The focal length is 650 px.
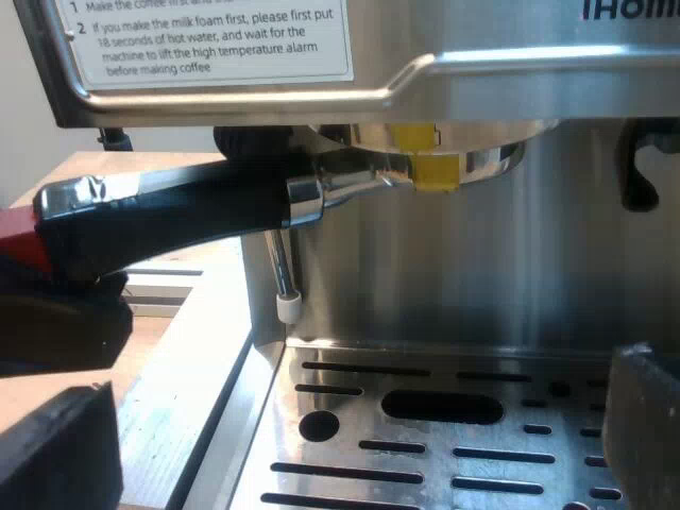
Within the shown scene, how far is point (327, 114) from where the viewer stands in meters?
0.159

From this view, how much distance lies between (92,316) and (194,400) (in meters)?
0.150

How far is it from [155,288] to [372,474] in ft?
0.810

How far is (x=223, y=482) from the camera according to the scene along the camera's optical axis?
0.925 ft

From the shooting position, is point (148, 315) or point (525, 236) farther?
point (148, 315)

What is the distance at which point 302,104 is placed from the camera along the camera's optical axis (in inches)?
6.22

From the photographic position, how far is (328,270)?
328mm

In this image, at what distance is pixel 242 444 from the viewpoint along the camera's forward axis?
299mm

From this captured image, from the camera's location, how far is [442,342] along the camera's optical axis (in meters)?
0.343

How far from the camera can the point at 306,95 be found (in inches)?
6.18

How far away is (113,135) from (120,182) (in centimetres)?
78.7

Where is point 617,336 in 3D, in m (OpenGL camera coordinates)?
(0.131, -0.034, -0.320)

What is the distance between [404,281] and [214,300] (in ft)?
0.441

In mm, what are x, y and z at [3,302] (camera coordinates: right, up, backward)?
(-94, -10, -178)

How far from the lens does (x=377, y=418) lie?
0.304m

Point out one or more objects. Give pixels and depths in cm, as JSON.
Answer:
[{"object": "steam wand", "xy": [281, 271], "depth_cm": 32.1}, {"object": "espresso machine", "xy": [488, 266], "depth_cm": 31.1}, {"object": "drip tray", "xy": [446, 425], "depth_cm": 29.7}]

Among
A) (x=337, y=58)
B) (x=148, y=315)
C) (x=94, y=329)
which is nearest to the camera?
(x=337, y=58)

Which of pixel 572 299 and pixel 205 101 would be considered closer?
pixel 205 101
